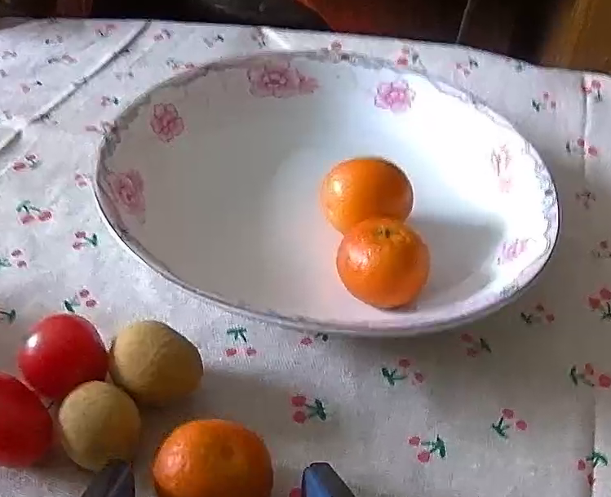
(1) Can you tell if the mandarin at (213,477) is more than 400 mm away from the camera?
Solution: No
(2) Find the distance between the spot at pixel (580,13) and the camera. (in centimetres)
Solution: 32.1 cm
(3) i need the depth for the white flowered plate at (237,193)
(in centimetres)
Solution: 25.8 cm
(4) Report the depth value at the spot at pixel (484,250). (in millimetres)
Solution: 234 mm
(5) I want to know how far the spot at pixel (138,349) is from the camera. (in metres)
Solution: 0.173 m
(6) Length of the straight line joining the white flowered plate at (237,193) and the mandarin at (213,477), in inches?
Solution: 5.6 in
